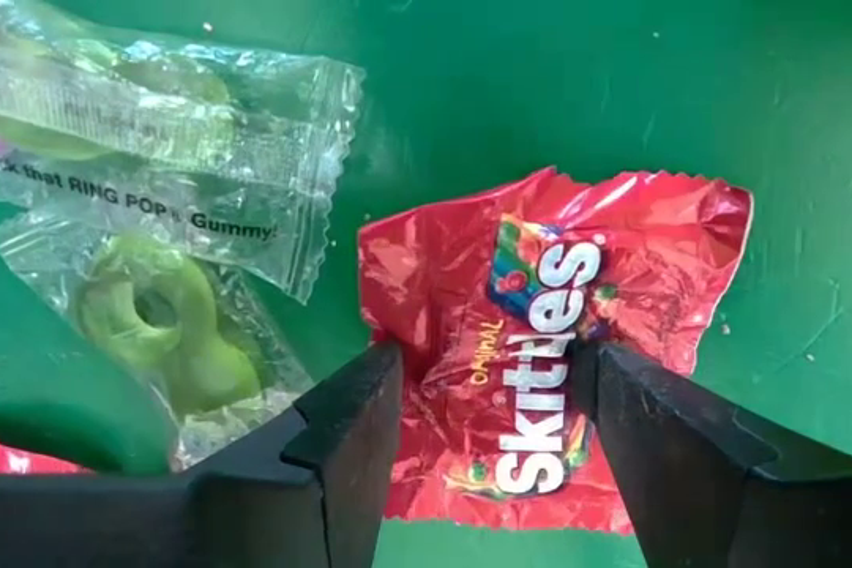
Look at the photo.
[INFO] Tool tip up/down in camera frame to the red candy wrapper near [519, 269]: up
